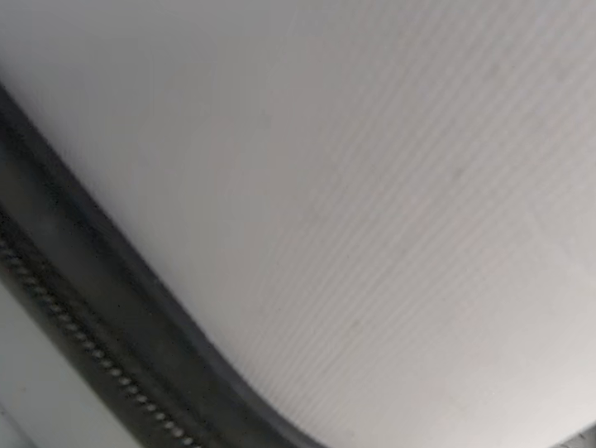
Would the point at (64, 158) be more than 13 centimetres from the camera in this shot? No
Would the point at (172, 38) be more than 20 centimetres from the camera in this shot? No
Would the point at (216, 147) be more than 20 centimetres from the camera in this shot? No
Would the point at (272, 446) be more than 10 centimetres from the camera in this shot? No
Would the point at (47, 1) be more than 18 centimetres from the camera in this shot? No
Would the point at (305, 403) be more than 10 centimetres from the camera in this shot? No
